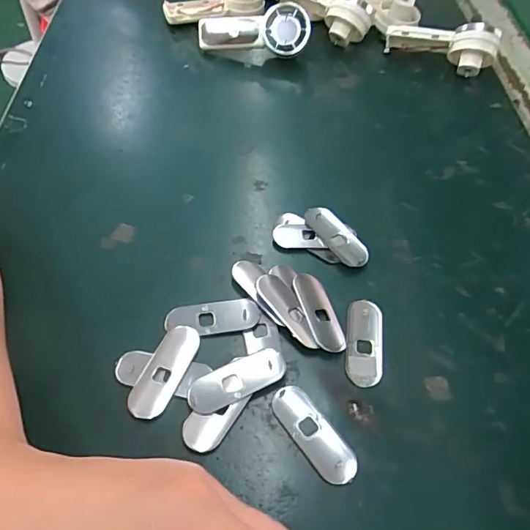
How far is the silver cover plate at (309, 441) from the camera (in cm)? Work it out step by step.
Endpoints: (277, 391), (351, 481)
Physical size ≈ 5.6 cm
Size in the image = √((351 − 277)² + (481 − 391)²) = 117 px
Focal length ≈ 460 px
Distance from the camera = focal length × physical size ÷ size in the image = 460 × 5.6 ÷ 117 = 22.0 cm
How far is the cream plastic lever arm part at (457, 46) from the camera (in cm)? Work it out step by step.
Endpoints: (384, 50), (498, 50)
Physical size ≈ 10.0 cm
Size in the image = 498 − 384 = 114 px
Distance from the camera = focal length × physical size ÷ size in the image = 460 × 10.0 ÷ 114 = 40.4 cm
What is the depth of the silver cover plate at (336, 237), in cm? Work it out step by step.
Endpoints: (310, 208), (364, 265)
Physical size ≈ 4.9 cm
Size in the image = √((364 − 310)² + (265 − 208)²) = 79 px
Distance from the camera = focal length × physical size ÷ size in the image = 460 × 4.9 ÷ 79 = 28.5 cm
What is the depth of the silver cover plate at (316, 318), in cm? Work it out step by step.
Endpoints: (303, 273), (336, 353)
Physical size ≈ 4.8 cm
Size in the image = √((336 − 303)² + (353 − 273)²) = 87 px
Distance from the camera = focal length × physical size ÷ size in the image = 460 × 4.8 ÷ 87 = 25.4 cm
